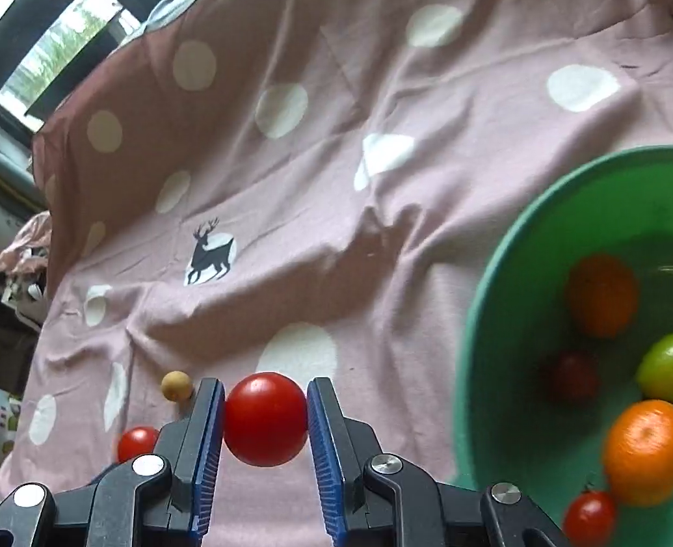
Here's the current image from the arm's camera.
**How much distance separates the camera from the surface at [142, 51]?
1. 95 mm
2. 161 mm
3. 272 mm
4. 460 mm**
4

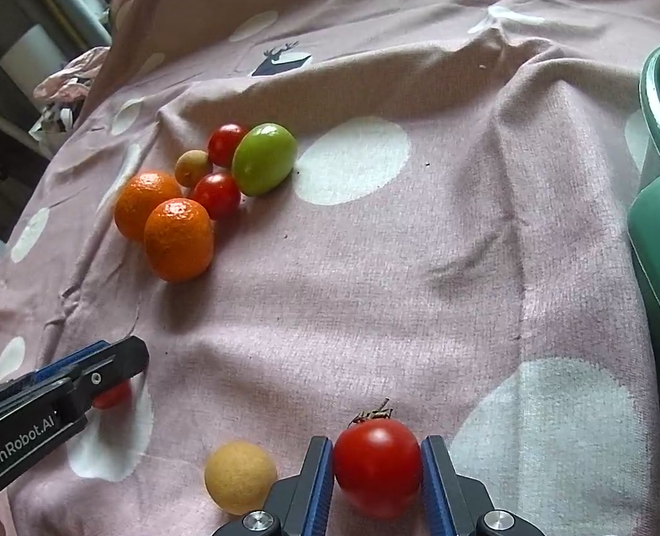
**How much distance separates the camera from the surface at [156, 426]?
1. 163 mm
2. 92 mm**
1

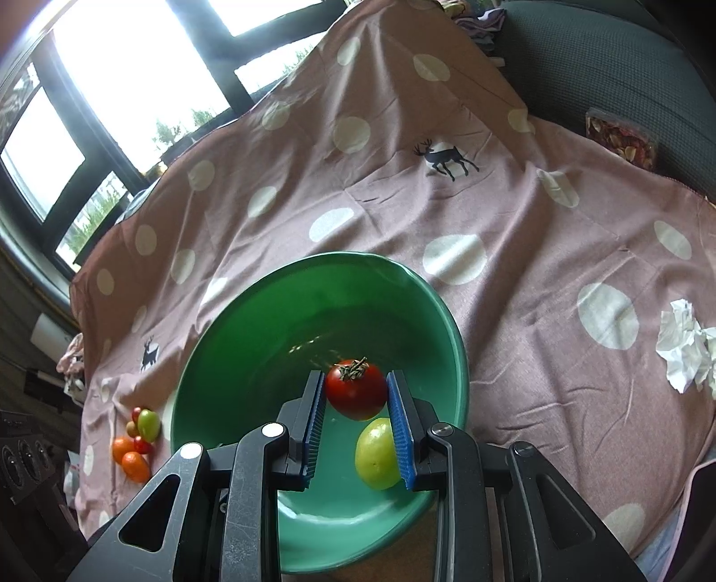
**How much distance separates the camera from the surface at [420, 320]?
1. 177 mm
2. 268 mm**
1

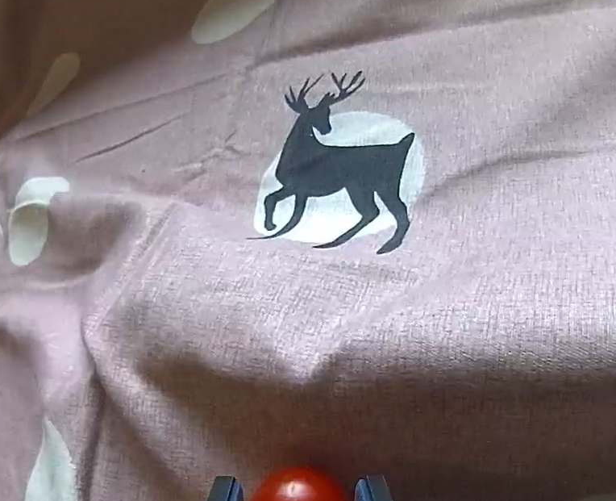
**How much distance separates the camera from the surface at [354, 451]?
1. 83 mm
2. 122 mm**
2

